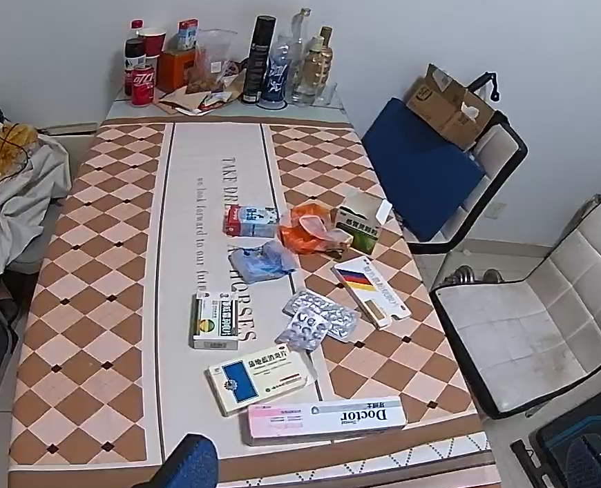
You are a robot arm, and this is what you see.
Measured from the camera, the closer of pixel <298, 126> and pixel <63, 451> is pixel <63, 451>.
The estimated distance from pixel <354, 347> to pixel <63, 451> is 0.442 m.
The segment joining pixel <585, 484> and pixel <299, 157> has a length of 0.924 m.
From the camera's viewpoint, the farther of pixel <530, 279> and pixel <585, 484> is pixel <530, 279>.
